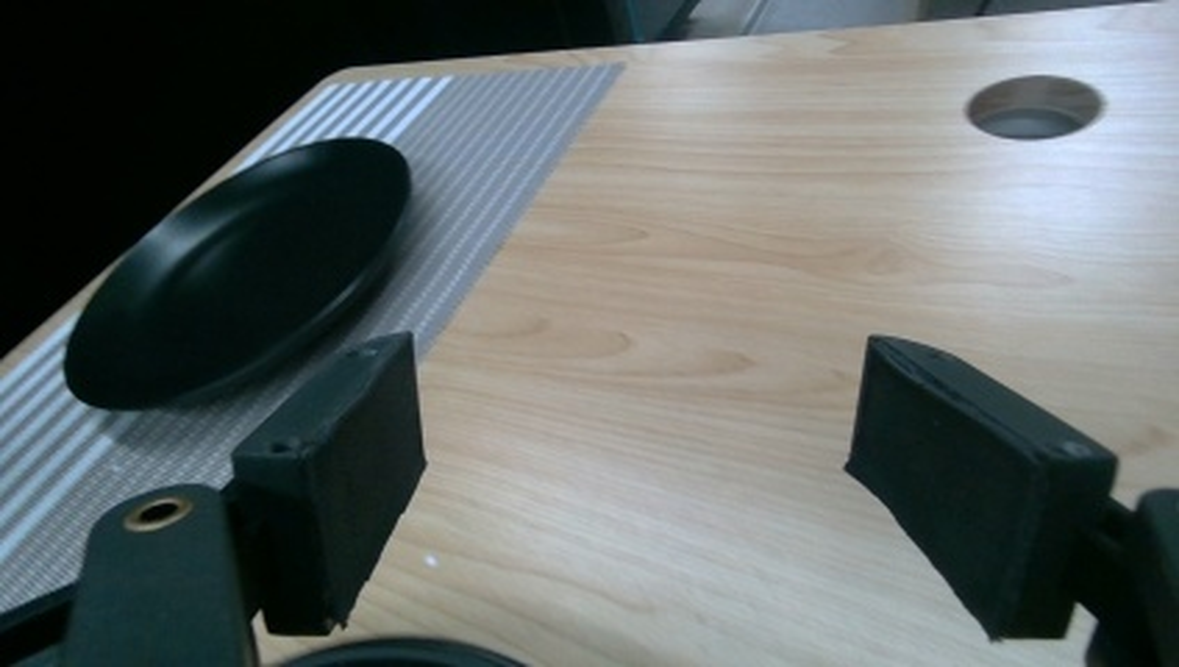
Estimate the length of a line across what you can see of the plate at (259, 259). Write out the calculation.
True size ≈ 20.6 cm
Edge pixels: (70, 391), (408, 166)
Size in the image = √((408 − 70)² + (391 − 166)²) = 406 px
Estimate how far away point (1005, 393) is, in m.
0.073
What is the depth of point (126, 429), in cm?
31.2
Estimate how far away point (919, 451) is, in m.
0.079
